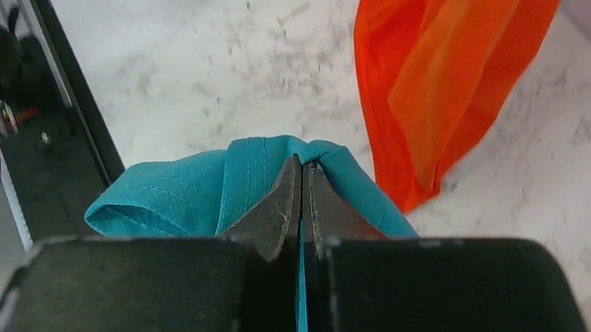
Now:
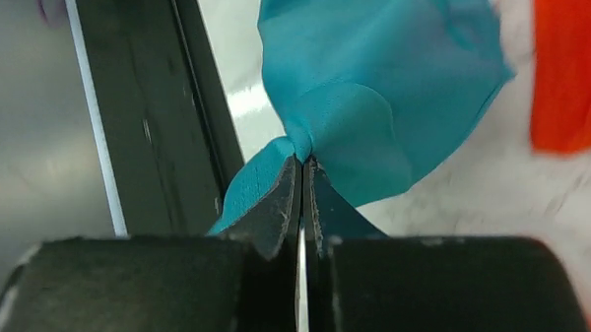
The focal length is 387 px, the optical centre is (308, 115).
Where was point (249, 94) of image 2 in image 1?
hidden
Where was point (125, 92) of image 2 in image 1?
[61, 235]
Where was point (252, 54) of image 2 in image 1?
hidden
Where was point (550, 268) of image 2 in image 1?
on the gripper
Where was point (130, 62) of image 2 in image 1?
[63, 209]
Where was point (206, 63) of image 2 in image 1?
hidden
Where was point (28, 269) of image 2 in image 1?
on the gripper
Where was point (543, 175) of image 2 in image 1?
hidden
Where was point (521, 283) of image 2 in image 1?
on the gripper
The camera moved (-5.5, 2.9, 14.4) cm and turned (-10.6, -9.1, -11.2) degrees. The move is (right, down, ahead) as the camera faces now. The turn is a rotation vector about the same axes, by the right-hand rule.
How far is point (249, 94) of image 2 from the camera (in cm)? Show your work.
Same point in image 1: hidden, so can't triangulate
Depth: about 43.2 cm
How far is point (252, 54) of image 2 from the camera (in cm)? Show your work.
Same point in image 1: hidden, so can't triangulate
Depth: about 43.8 cm
